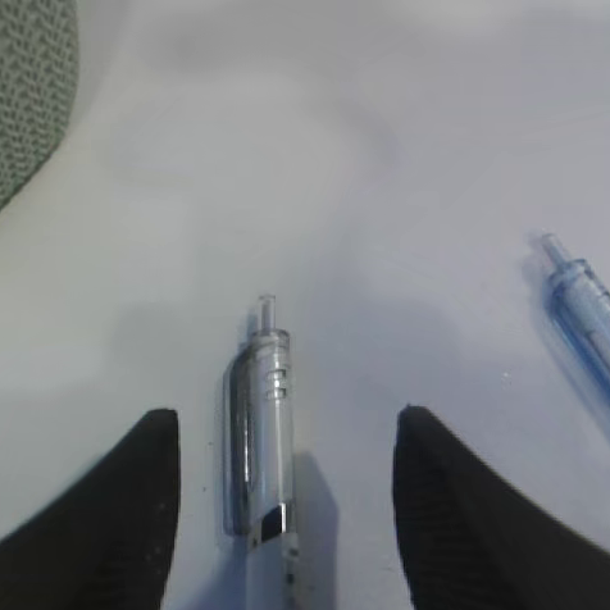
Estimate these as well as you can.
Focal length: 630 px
Under 40 millimeters from my fingertips to the silver-and-white clicker pen at (x=259, y=500)?
A: No
B: Yes
B
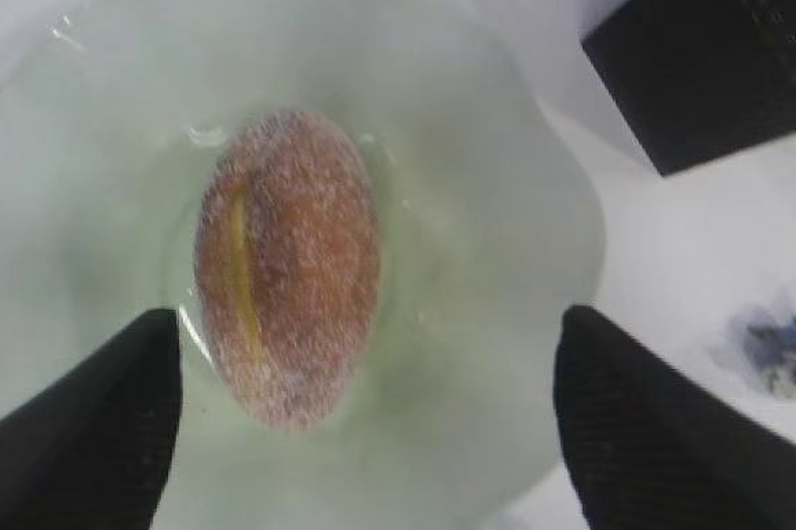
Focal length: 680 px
Under 60 millimeters from my fingertips to the bread at (x=287, y=234)?
A: No
B: Yes
A
